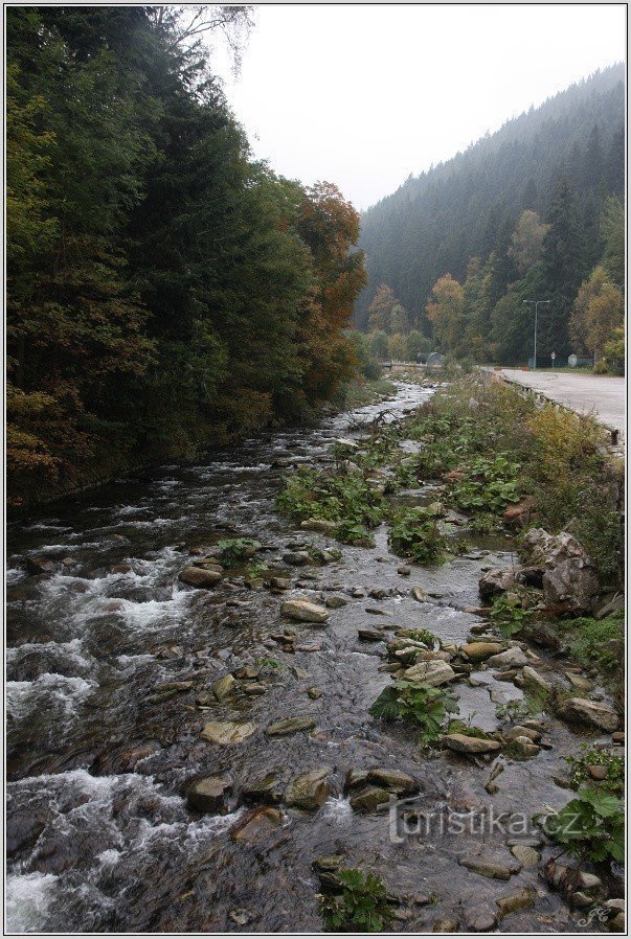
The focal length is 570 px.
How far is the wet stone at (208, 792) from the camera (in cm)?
431.2
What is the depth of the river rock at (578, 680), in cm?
575.8
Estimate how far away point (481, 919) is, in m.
3.305
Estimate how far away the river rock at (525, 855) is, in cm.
374.6
